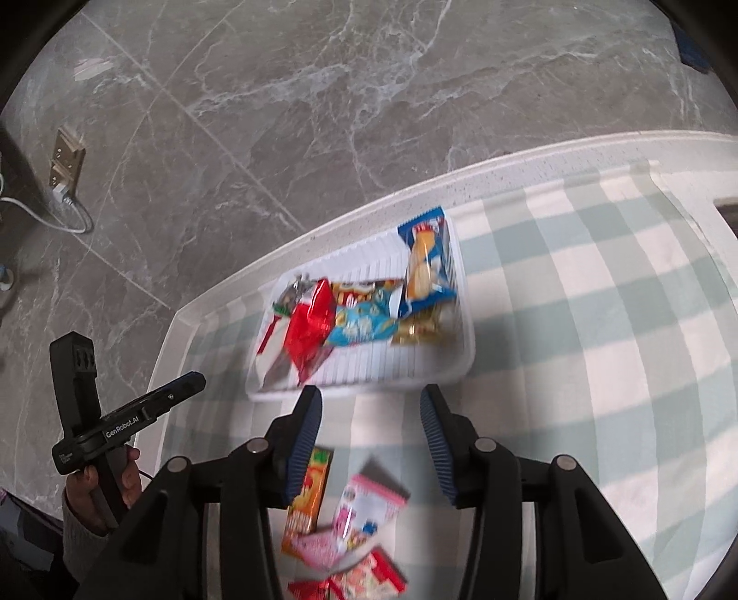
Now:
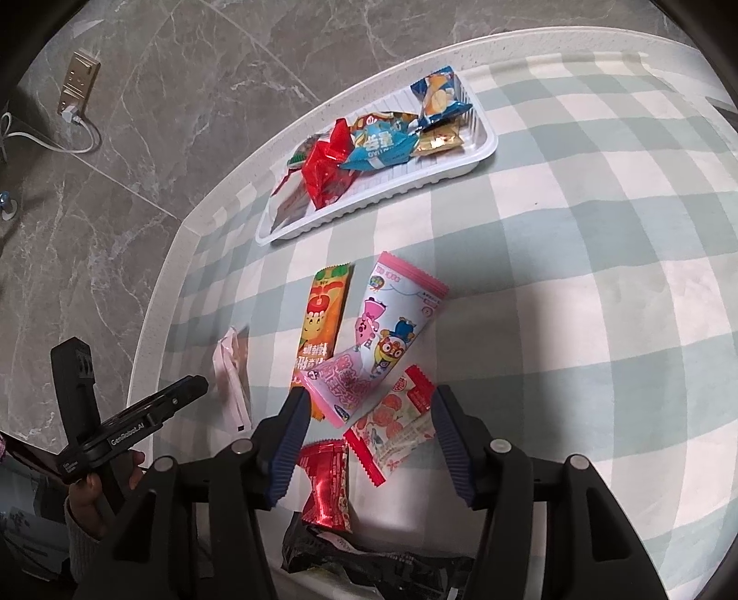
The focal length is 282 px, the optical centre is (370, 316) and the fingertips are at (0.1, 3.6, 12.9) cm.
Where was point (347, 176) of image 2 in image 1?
[329, 349]
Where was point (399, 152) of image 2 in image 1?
[379, 337]
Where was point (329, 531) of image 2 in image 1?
out of view
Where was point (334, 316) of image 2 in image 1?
[317, 498]
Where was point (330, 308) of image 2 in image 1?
[313, 489]
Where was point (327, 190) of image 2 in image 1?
[310, 359]
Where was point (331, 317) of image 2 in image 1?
[314, 498]
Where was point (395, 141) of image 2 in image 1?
[374, 328]
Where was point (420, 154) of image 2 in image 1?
[399, 343]
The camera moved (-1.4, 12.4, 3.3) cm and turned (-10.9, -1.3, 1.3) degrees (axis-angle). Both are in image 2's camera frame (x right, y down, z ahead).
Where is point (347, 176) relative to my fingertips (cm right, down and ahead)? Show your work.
In image 1: (329, 349)
Lens distortion: too large to triangulate
Depth by eye ≈ 26.9 cm
Right of the camera ≈ -2.4 cm
Down from the camera ≈ -14.8 cm
Offset = (right, down, depth) - fingertips = (-2.4, -14.8, 26.9) - (0.1, 3.6, 12.9) = (-2.5, -18.4, 14.0) cm
Between the fingers? no
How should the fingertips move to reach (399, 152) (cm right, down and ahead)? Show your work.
In image 1: (379, 337)
Lens distortion: too large to triangulate
Depth by eye ≈ 23.1 cm
Right of the camera ≈ 2.7 cm
Down from the camera ≈ -15.4 cm
Offset = (right, down, depth) - fingertips = (2.7, -15.4, 23.1) - (0.1, 3.6, 12.9) = (2.6, -19.0, 10.2) cm
Between the fingers? no
